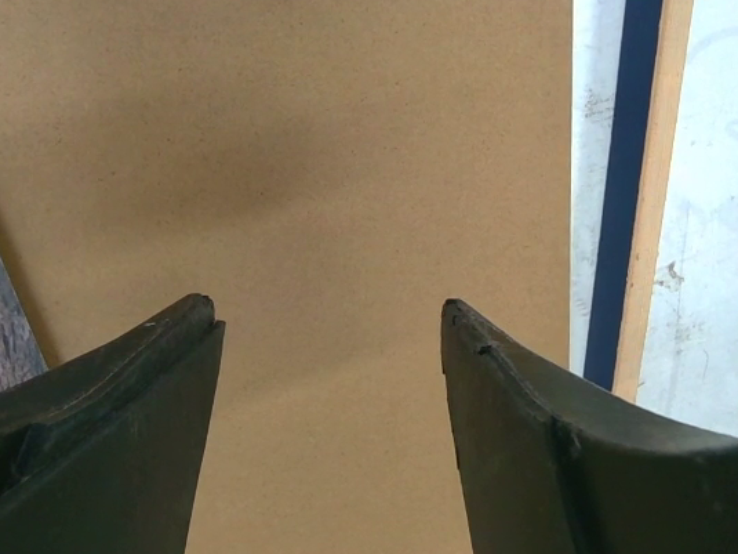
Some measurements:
Prompt: Quick one: fingertip distance to the brown board at (x=246, y=87)? Reply in plain English.
Response: 0.088m away.

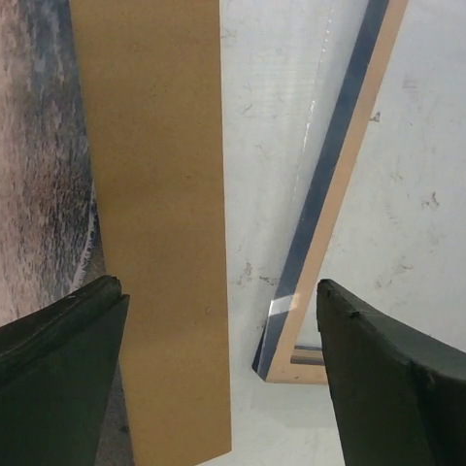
Prompt: Quick one: fingertip distance to the brown backing board at (x=148, y=43)? Reply in plain English.
Response: 0.136m away.

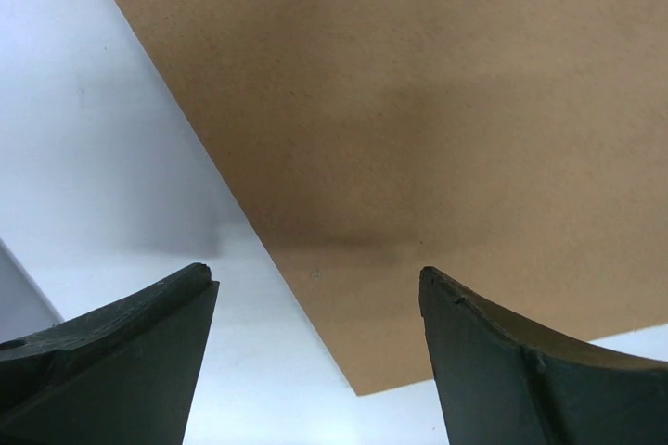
Prompt: Quick one: fingertip distance to the brown backing board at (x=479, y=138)? Reply in plain English.
Response: 0.073m away.

